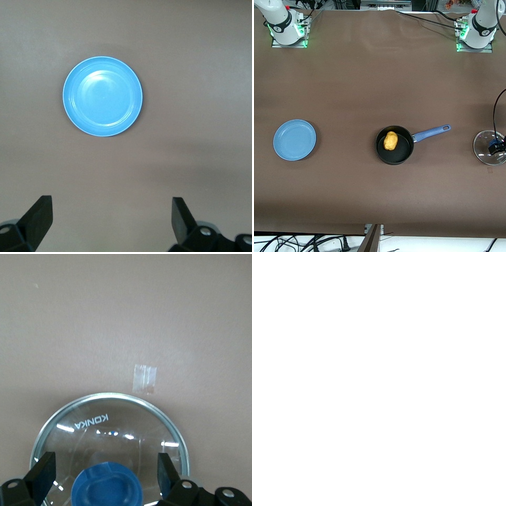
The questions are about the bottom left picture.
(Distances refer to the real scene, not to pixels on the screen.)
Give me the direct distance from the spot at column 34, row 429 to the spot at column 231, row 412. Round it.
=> 9 inches
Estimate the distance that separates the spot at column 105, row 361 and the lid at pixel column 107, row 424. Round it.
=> 3 inches
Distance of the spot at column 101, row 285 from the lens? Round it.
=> 9 inches
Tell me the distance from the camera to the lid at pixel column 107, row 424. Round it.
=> 9 inches
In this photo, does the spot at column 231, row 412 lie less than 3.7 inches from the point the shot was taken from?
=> No
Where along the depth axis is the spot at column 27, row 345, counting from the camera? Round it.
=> 9 inches
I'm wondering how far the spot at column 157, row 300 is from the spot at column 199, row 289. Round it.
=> 2 inches
